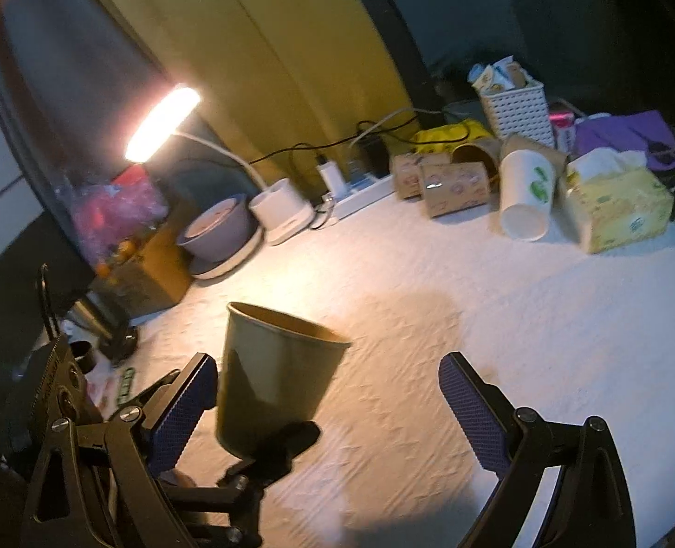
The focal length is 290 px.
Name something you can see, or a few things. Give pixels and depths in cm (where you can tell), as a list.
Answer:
- tissue pack [619, 211]
- white basket [517, 109]: 29.7 cm
- lit desk lamp [165, 123]: 30.2 cm

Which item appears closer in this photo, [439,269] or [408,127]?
[439,269]

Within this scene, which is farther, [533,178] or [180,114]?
[180,114]

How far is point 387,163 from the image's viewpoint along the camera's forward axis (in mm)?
443

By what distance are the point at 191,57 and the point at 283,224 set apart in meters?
0.361

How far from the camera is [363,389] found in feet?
0.732

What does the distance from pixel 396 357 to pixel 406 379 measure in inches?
0.95

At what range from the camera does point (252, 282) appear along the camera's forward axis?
0.436m

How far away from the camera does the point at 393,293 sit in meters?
0.289

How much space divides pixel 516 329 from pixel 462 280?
0.254 ft

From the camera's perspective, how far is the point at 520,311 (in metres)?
0.203

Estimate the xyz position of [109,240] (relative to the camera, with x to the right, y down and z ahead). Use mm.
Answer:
(-471, -71, 448)

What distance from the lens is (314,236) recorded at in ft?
1.503

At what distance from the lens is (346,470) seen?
0.573 ft

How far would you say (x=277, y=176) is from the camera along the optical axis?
0.504 m

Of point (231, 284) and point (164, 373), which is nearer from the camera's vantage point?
point (164, 373)

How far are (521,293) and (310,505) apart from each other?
244mm

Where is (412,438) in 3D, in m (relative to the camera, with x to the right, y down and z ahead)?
(0.054, 0.117, 0.175)
